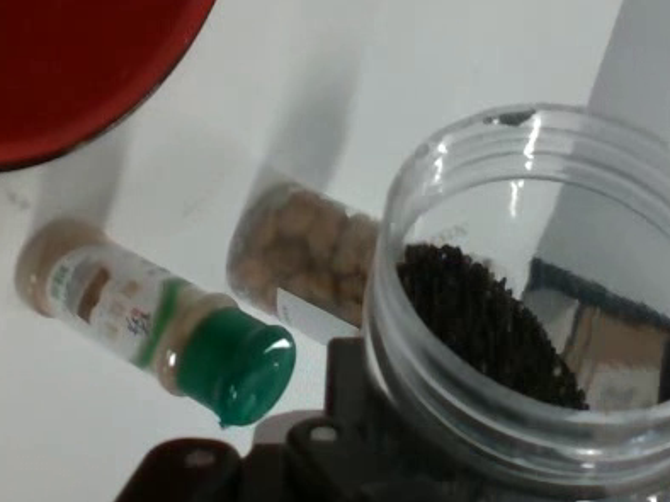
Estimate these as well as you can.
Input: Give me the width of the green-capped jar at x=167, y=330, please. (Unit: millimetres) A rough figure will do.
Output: 33 millimeters, roughly.
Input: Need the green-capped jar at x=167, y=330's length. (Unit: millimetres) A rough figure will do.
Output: around 107 millimeters
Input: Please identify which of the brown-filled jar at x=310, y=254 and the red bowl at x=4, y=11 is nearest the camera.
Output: Pretty sure it's the red bowl.
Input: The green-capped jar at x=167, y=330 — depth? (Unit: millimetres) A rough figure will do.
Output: I'd estimate 339 millimeters.
